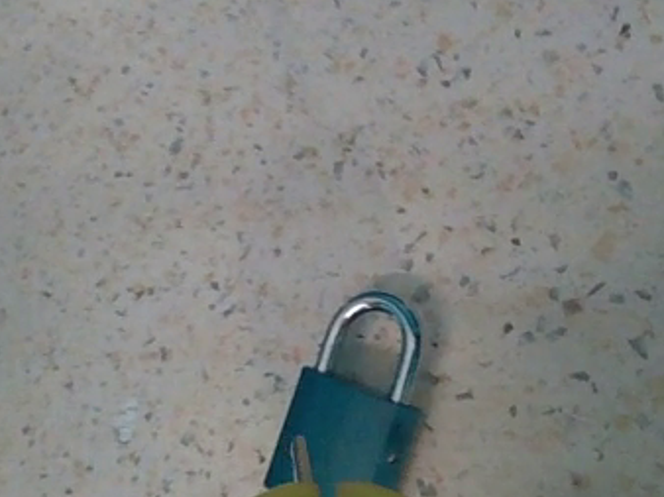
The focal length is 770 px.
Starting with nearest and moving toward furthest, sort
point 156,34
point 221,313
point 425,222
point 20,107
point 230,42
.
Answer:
1. point 425,222
2. point 221,313
3. point 230,42
4. point 156,34
5. point 20,107

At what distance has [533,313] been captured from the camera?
0.133m

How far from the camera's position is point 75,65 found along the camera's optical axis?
239mm

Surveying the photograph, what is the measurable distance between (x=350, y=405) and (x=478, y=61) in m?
0.072

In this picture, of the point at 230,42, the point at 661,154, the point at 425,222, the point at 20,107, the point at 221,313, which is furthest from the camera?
the point at 20,107

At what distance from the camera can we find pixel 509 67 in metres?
0.149

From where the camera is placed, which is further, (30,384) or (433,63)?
(30,384)

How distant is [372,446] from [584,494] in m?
0.035

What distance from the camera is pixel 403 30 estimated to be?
0.544 ft

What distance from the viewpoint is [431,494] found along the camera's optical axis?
0.135 meters

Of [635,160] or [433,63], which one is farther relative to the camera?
[433,63]

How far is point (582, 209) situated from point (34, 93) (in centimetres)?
18.8

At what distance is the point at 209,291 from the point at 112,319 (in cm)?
3.4

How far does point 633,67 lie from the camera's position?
0.440ft

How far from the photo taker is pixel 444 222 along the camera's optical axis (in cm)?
14.8

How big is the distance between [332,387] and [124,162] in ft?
0.342

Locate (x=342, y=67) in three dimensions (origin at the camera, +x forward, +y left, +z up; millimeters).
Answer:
(173, -2, 41)

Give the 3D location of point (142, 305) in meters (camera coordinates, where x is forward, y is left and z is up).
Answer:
(0.192, 0.047, -0.014)

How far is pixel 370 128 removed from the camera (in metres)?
0.164

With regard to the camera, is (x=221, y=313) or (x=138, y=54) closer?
(x=221, y=313)

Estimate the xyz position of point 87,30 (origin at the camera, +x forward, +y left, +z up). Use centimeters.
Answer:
(24.0, 7.7, 6.9)

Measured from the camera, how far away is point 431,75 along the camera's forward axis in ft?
0.520

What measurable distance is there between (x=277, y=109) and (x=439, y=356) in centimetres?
7.4
